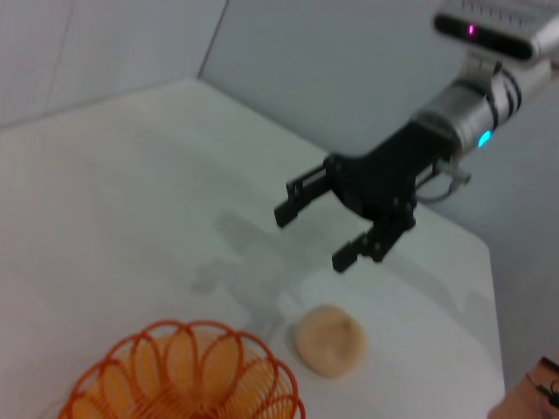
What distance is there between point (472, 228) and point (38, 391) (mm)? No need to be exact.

729 mm

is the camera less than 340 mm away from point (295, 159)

no

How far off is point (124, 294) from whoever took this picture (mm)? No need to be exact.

435 mm

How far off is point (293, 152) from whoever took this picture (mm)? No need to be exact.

839 mm

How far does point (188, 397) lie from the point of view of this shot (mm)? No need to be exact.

365 mm

